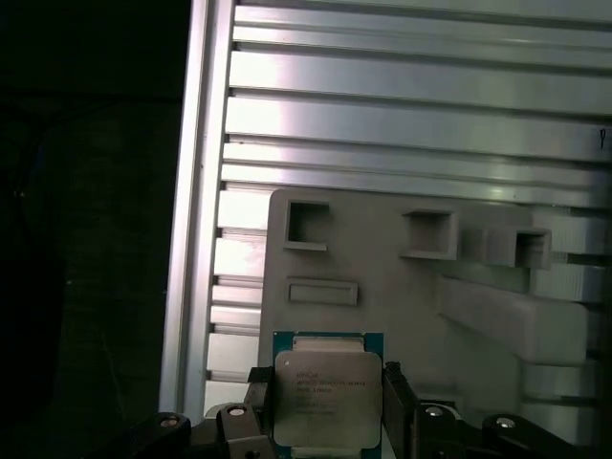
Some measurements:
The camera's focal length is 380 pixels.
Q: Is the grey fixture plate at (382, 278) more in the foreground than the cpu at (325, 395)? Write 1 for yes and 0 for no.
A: 0
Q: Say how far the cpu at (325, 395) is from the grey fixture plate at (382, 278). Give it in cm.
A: 17.2 cm
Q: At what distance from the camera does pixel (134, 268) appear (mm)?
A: 1145 mm
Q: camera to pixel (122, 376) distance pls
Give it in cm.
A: 113.7 cm
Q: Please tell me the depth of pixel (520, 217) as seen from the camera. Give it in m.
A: 0.313 m
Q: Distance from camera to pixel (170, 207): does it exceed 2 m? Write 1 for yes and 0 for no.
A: 0
